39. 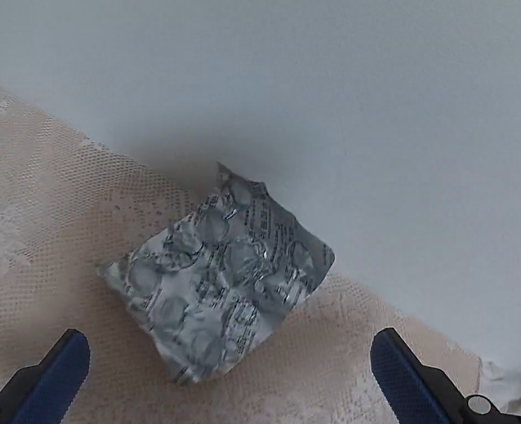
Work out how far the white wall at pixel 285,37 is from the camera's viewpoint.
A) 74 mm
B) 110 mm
B
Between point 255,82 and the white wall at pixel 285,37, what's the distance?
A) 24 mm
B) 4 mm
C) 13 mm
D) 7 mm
A
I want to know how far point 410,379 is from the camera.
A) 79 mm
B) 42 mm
A
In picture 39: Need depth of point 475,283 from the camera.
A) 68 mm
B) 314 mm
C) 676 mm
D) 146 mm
D
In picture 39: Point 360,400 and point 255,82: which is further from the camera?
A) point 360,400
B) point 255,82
A
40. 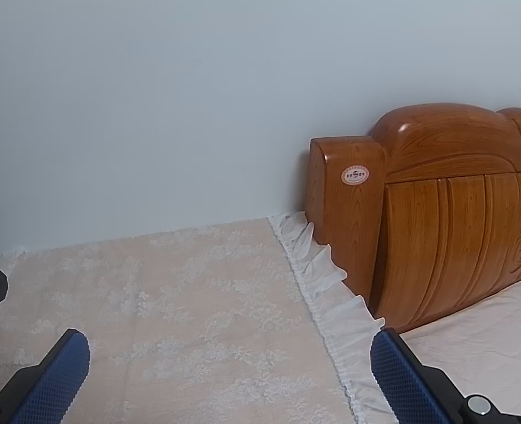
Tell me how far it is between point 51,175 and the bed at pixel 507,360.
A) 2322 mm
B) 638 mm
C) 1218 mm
C
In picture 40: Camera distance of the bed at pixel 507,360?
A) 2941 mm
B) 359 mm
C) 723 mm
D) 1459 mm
C
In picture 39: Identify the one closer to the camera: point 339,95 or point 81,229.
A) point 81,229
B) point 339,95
B
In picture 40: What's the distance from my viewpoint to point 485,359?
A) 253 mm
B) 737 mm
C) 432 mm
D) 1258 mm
B
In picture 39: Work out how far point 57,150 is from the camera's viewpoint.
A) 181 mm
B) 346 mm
A
